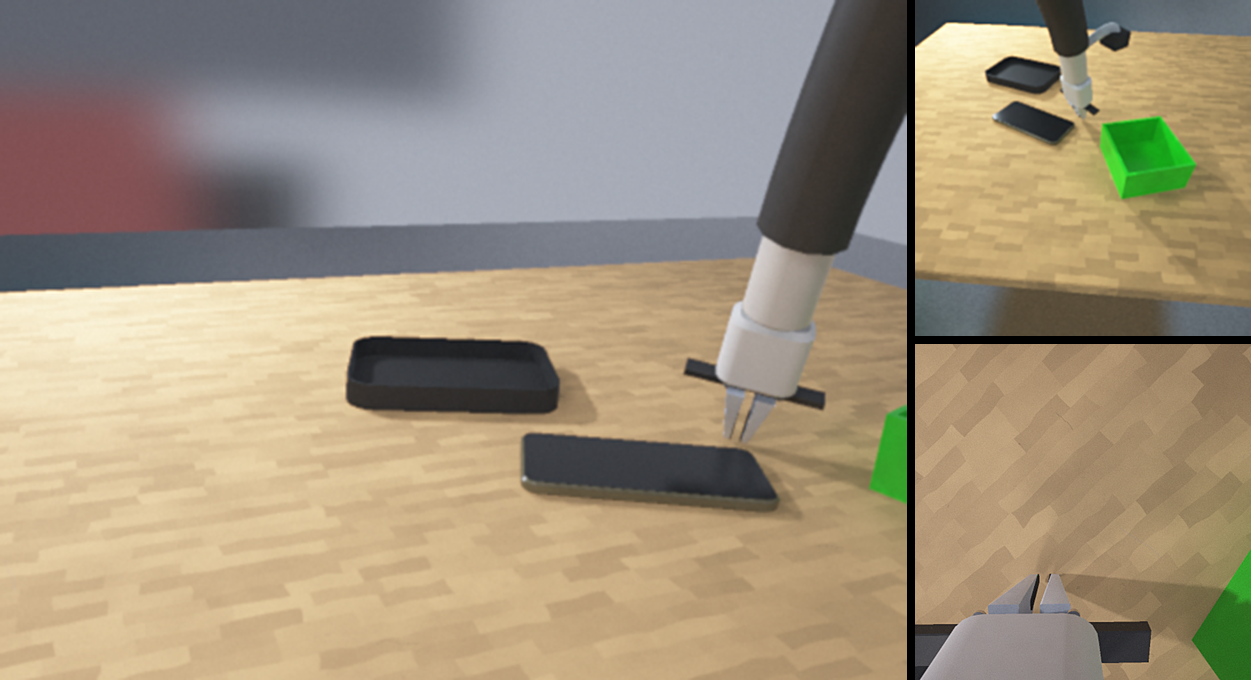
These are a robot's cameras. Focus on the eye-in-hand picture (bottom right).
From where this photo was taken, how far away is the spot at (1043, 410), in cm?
14.2cm

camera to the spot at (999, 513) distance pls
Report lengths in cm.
14.5cm

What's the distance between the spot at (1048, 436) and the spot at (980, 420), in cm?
4.4cm

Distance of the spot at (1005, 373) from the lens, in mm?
143mm

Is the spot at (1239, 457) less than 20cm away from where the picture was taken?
yes

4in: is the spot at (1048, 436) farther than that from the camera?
yes

